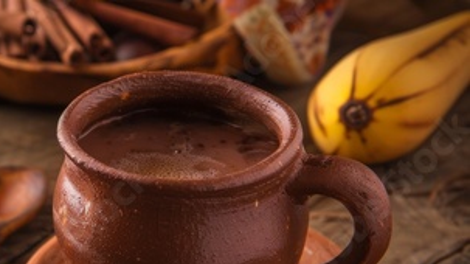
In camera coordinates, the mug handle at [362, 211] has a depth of 19 inches.
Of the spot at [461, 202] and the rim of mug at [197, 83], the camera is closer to the rim of mug at [197, 83].
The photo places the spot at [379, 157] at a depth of 26 inches.
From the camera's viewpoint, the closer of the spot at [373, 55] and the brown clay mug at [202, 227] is the brown clay mug at [202, 227].
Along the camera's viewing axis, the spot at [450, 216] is 25 inches out.
